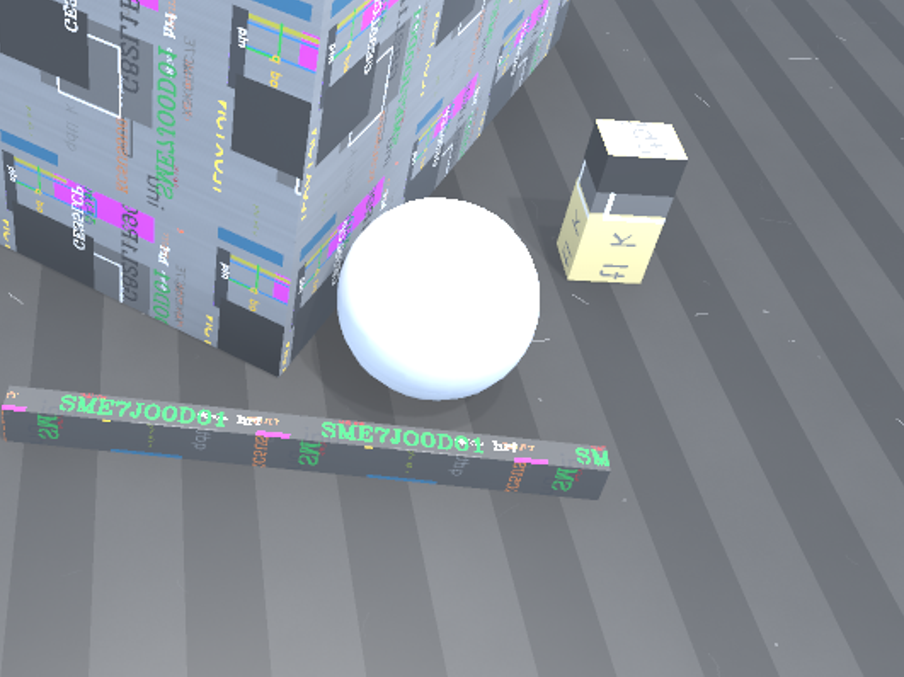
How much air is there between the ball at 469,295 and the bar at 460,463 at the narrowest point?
approximately 0.010m
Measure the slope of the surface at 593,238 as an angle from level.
approximately 90°
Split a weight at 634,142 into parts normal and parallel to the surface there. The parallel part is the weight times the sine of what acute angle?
approximately 0°
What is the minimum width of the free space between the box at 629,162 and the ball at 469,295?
approximately 0.040m
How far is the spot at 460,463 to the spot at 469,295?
approximately 0.046m
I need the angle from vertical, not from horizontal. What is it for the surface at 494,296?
approximately 41°
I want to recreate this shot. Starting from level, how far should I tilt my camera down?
approximately 43°
